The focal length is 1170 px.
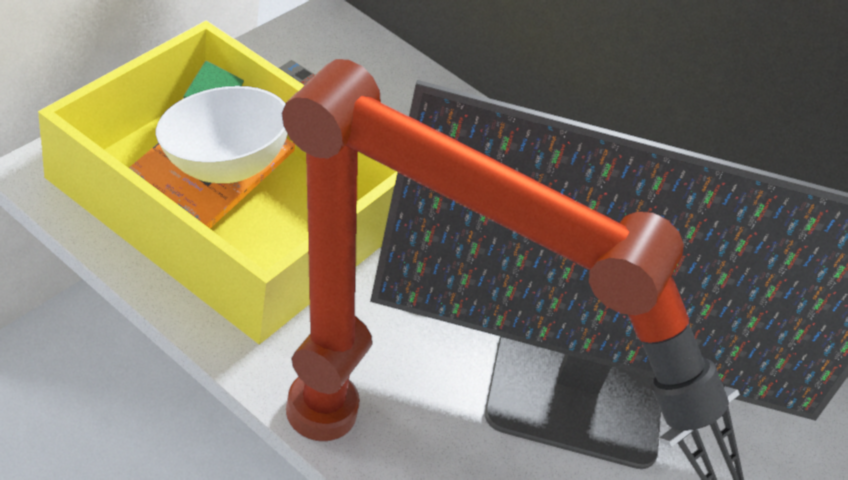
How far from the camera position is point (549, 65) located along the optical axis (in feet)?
5.755

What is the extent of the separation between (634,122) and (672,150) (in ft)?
1.720

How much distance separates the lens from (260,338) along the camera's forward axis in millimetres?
1459

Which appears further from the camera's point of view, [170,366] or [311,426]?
[170,366]

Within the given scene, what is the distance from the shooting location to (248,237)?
5.190 ft

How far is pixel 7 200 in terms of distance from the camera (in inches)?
61.52

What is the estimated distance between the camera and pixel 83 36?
6.109 feet

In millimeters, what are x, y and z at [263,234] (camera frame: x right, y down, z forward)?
(-217, -7, 1590)

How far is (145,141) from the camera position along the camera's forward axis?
5.488 feet

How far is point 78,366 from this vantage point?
2.117m

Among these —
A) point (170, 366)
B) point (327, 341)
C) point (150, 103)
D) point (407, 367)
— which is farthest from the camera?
point (170, 366)

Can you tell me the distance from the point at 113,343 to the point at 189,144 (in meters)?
0.720

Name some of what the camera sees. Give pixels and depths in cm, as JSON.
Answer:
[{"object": "bowl", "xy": [223, 133], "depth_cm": 159.7}]

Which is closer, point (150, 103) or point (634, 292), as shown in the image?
point (634, 292)

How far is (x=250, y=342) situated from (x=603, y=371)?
44.1cm

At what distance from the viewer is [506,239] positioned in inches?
51.85

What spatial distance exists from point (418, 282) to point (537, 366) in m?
0.219

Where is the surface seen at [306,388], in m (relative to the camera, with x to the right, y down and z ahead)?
(-0.136, 0.172, 1.360)
